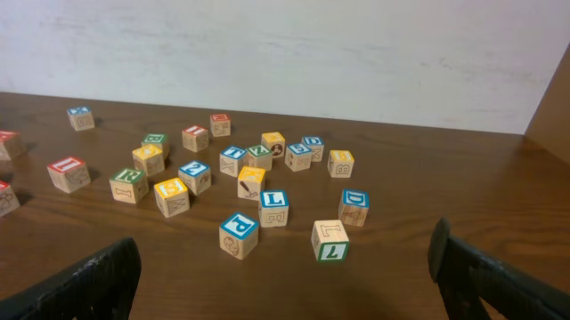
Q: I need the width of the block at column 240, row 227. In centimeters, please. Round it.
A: 4 centimetres.
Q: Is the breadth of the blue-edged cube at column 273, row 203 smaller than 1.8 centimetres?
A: Nope.
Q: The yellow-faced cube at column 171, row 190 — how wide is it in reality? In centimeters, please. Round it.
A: 4 centimetres.
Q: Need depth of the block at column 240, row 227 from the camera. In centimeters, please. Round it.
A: 29 centimetres.
